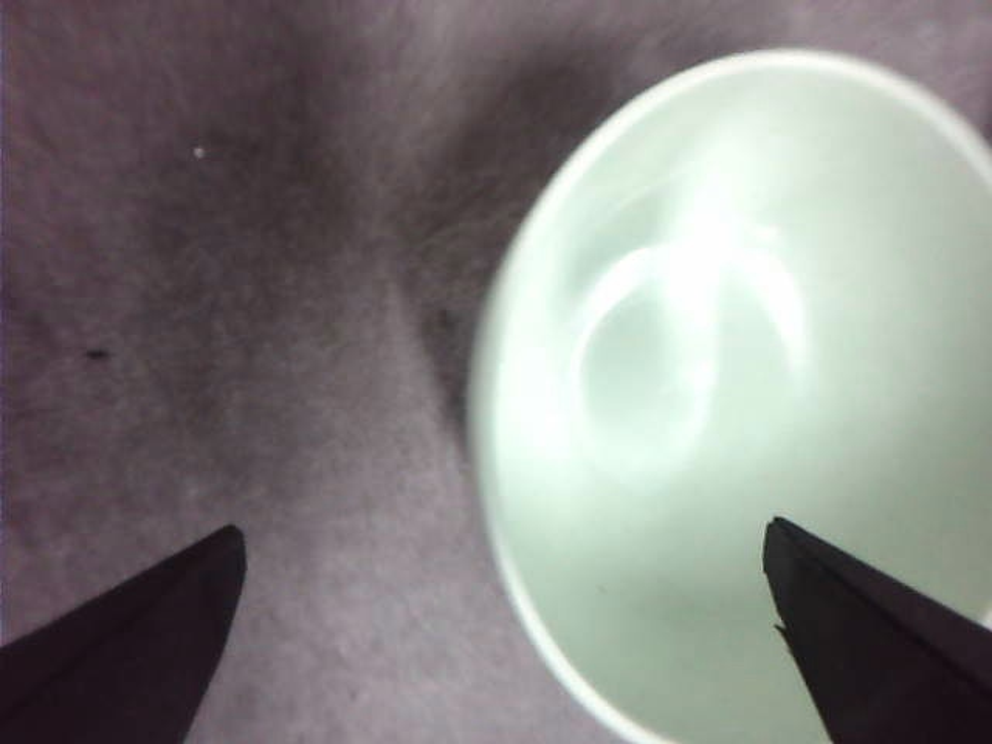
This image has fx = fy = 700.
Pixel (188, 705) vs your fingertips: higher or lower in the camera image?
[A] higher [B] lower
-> [B] lower
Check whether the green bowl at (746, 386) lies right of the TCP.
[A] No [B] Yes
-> [B] Yes
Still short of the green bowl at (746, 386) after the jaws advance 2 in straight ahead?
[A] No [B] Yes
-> [B] Yes
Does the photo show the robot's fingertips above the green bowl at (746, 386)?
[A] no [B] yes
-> [A] no
